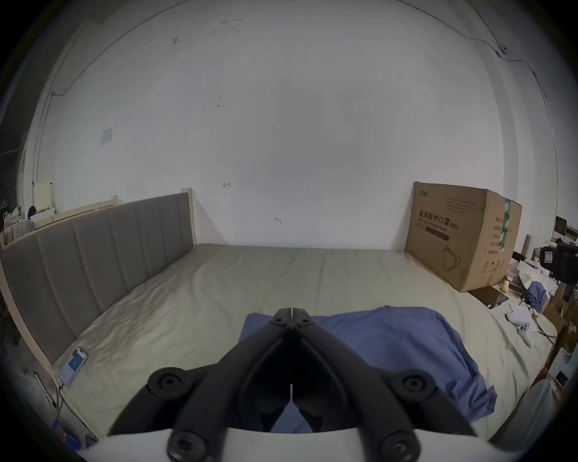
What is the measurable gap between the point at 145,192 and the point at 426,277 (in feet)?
6.307

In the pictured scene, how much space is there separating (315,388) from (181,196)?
3.783 ft

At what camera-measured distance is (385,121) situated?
0.914 m

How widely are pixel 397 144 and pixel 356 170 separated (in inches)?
14.31

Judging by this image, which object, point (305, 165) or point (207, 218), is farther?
point (207, 218)

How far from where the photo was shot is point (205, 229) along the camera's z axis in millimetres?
1144

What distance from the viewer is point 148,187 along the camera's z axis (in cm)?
106.5

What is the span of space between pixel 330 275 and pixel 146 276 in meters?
0.855

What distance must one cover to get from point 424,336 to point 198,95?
5.563 feet

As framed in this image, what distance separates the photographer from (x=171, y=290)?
1.940ft

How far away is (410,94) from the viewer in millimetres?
827

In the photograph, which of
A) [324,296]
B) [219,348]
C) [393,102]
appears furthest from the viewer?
[393,102]

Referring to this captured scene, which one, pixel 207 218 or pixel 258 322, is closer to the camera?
pixel 258 322

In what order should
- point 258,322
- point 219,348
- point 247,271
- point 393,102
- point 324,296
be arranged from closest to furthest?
1. point 219,348
2. point 258,322
3. point 324,296
4. point 247,271
5. point 393,102

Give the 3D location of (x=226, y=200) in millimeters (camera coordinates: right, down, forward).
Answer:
(-403, -198, 1093)

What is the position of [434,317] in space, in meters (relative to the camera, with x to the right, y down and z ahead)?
(0.493, 0.293, 0.426)

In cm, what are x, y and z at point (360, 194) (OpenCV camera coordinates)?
(44.9, -23.0, 105.7)

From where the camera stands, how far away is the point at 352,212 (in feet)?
3.573

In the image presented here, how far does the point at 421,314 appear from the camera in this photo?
0.452m

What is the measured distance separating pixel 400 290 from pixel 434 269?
388 mm

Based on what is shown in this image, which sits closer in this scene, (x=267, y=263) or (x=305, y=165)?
(x=267, y=263)

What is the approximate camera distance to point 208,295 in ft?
1.954

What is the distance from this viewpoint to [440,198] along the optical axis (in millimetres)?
761
